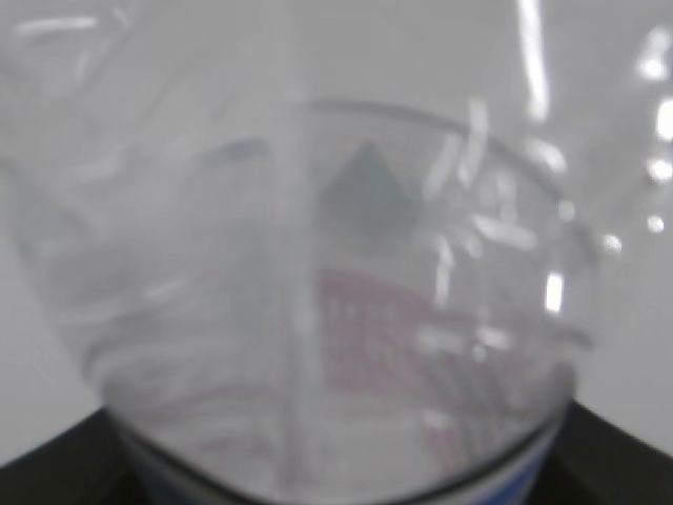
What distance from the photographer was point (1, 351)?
25.7 centimetres
